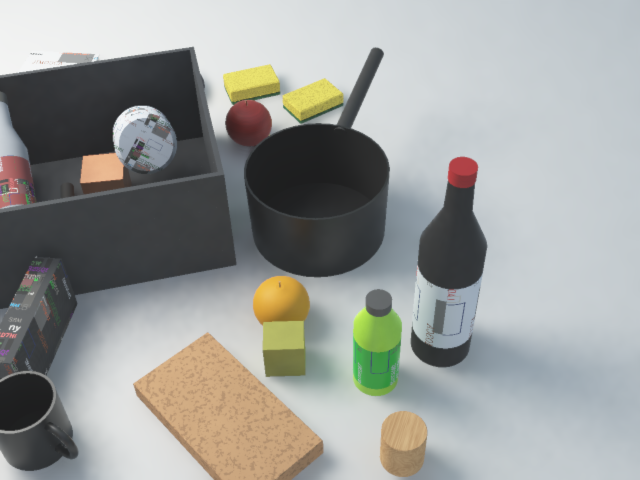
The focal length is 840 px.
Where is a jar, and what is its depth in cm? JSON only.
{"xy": [144, 140], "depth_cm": 118.0}
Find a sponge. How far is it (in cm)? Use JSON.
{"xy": [312, 100], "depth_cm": 140.8}
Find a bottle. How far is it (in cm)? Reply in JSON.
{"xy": [376, 345], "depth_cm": 95.9}
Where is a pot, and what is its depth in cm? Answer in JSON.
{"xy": [320, 188], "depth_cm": 129.0}
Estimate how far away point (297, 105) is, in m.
1.40
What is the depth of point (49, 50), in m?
1.58
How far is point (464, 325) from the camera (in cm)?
100.7
